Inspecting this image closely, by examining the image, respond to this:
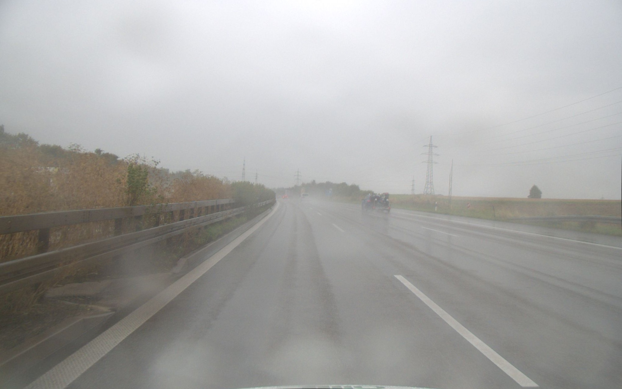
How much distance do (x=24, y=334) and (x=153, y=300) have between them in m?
2.31

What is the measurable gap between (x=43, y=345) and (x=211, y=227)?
440 inches

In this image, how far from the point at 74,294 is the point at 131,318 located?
2585 mm

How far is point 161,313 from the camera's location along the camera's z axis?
6632 mm

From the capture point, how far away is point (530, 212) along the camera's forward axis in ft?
106

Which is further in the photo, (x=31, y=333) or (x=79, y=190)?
(x=79, y=190)

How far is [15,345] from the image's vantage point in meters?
4.63

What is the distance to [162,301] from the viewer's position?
739 cm

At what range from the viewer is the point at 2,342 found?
4825 millimetres

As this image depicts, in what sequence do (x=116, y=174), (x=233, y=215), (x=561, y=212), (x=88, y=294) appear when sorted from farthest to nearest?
(x=561, y=212) → (x=233, y=215) → (x=116, y=174) → (x=88, y=294)

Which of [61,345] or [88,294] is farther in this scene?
[88,294]

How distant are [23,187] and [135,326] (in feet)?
6.96

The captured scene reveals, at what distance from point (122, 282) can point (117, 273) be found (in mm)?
339

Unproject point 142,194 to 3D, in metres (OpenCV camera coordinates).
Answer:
(-3.42, 0.05, 10.27)

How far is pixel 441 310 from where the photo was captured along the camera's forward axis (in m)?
7.13

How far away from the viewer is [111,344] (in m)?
5.29

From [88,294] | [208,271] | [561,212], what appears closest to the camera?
[88,294]

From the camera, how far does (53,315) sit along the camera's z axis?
5.95 metres

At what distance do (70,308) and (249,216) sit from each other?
2288cm

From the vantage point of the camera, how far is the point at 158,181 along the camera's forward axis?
12.5m

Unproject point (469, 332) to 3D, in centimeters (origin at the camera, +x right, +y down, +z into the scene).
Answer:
(174, 153, 595)

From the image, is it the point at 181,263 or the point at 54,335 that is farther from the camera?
the point at 181,263

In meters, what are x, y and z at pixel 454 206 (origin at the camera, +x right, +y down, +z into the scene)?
(14.08, 1.50, 53.16)
